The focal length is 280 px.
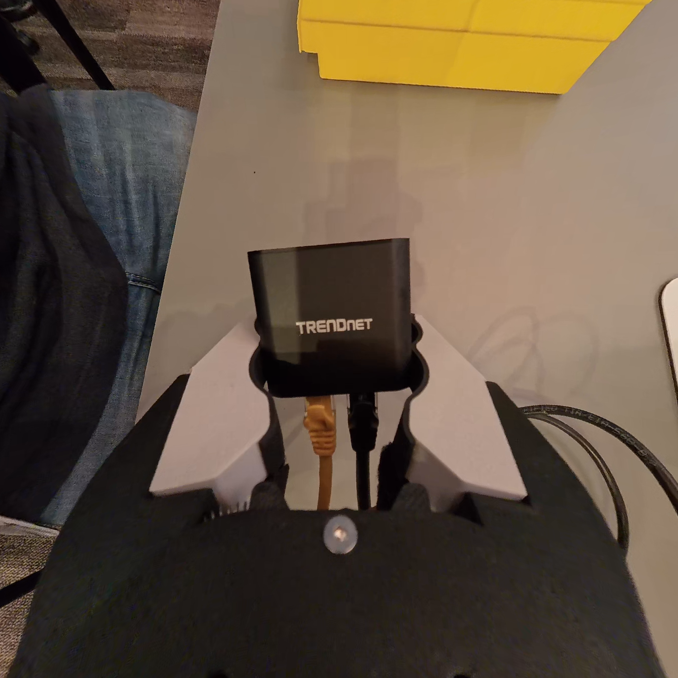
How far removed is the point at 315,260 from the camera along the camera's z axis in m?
0.089

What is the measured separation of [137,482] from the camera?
0.200 feet

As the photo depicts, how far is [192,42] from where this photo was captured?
4.018 ft

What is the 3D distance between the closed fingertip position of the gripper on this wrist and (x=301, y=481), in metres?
0.148

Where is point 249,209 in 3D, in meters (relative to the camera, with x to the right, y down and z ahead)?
(-0.085, -0.124, 0.273)

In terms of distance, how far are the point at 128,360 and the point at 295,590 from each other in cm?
29.4

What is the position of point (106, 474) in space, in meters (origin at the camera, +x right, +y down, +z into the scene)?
(-0.051, 0.030, 0.062)

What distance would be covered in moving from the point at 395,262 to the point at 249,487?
74 millimetres

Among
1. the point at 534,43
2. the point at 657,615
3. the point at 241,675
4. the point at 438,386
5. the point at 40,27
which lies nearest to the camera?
the point at 241,675

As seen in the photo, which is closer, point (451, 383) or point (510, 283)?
point (451, 383)

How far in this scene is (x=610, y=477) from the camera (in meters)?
0.225

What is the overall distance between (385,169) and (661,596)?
0.417 meters

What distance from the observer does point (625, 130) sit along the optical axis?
0.302 m

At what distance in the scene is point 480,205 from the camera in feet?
0.917

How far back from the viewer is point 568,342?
252 mm

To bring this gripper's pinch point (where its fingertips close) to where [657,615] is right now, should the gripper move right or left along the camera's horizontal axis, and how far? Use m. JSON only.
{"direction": "right", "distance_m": 0.233}

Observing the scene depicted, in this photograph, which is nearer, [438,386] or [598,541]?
[598,541]

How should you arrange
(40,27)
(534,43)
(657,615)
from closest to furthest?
(657,615)
(534,43)
(40,27)

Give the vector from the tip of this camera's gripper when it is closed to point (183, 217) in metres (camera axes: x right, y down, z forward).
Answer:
(-0.148, -0.100, 0.116)

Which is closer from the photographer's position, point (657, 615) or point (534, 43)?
point (657, 615)

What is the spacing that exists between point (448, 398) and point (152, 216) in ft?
1.132

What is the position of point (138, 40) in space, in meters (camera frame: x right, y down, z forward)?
(-0.859, -1.282, 1.221)

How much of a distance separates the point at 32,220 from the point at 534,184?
17.66 inches

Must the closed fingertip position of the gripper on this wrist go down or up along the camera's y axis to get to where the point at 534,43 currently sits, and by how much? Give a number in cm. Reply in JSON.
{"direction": "up", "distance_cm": 25.6}

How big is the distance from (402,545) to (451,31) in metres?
0.383

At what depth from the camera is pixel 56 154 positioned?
0.835 ft

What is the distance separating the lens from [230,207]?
0.894 feet
